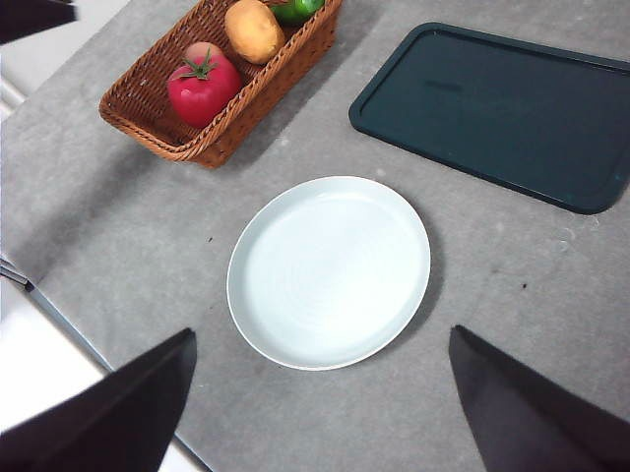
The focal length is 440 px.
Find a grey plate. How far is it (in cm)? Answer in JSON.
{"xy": [331, 270], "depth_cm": 39.8}
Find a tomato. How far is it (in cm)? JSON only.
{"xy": [203, 85], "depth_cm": 47.6}
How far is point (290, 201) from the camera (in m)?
0.438
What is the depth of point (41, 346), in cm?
45.9
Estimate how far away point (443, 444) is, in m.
0.312
